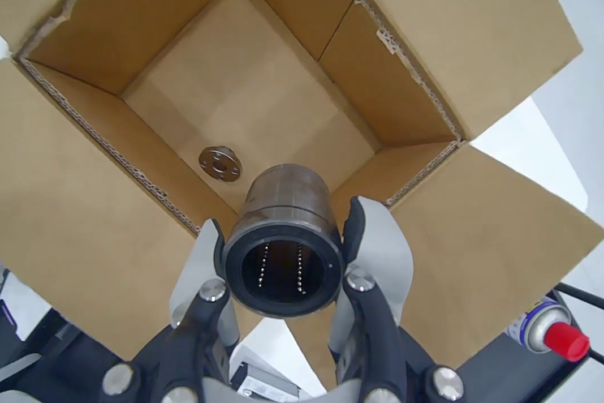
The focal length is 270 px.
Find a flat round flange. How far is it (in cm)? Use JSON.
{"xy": [219, 162], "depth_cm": 33.9}
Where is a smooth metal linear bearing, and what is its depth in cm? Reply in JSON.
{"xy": [283, 196], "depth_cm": 11.2}
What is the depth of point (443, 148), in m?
0.242
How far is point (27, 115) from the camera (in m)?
0.194
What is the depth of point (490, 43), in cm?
20.3
